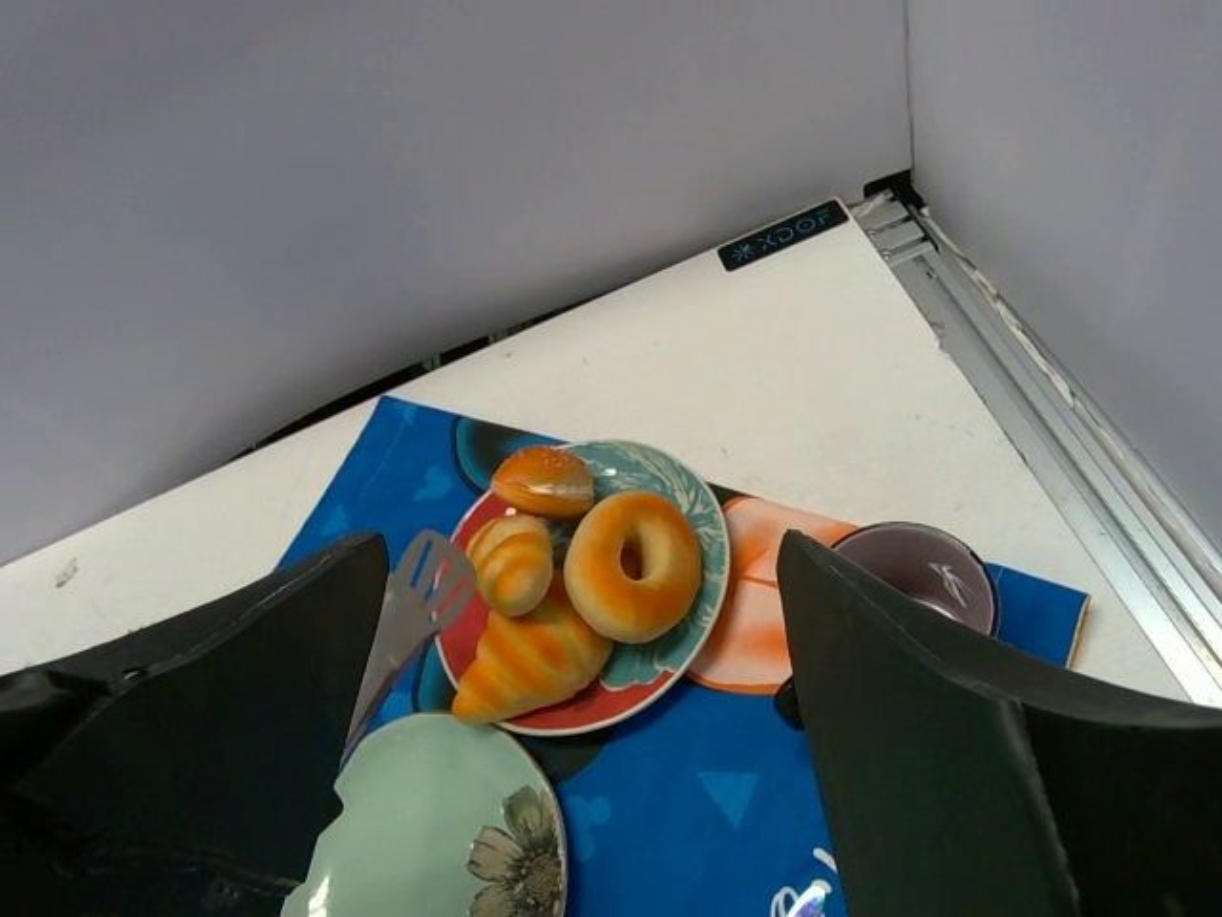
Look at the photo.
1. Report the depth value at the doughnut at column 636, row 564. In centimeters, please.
45.9 centimeters
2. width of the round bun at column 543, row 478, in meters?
0.049 meters
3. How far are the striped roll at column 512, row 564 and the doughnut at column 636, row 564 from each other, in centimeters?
7.6 centimeters
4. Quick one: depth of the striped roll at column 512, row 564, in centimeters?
44.2 centimeters
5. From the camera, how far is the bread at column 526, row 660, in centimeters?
44.5 centimeters
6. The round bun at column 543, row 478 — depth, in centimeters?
49.2 centimeters
